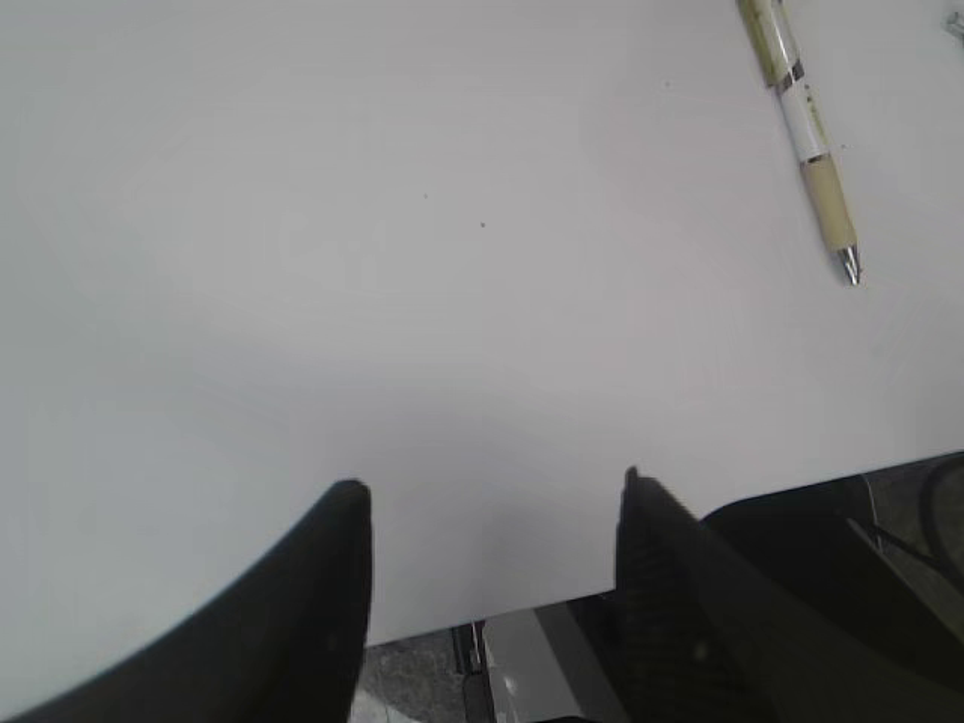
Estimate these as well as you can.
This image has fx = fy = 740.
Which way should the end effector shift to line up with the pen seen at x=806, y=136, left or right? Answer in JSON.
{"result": "right"}
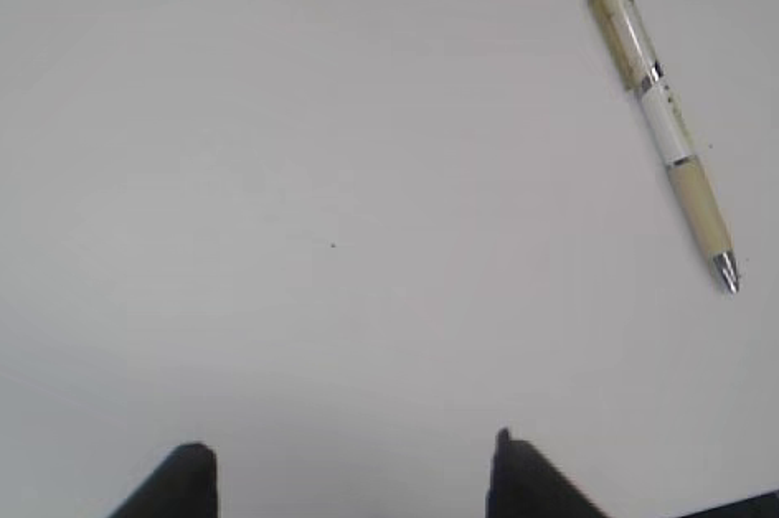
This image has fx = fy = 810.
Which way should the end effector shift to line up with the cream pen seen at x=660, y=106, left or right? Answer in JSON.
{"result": "right"}
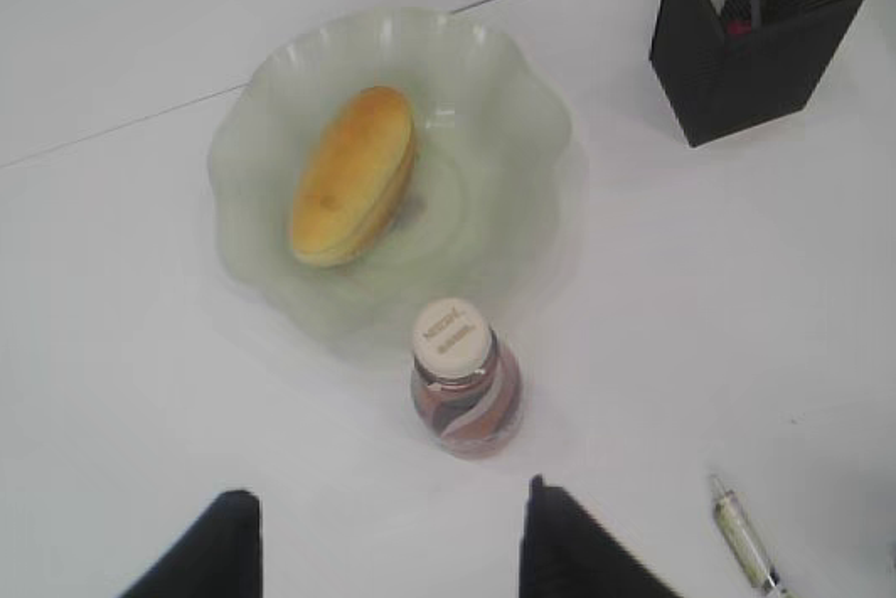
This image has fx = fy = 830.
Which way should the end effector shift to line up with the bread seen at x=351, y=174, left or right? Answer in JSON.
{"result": "left"}
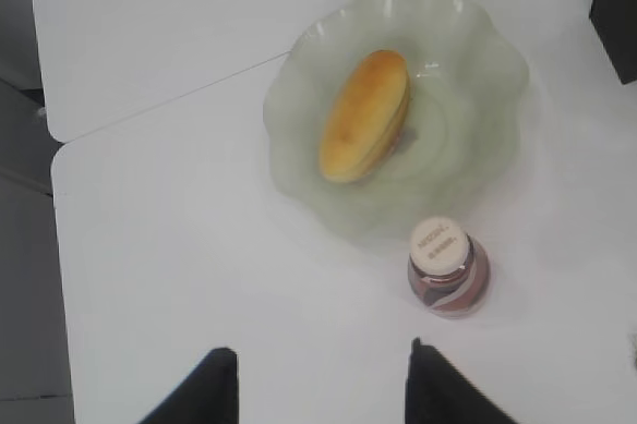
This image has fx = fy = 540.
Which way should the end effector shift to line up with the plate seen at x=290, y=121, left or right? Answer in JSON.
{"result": "left"}
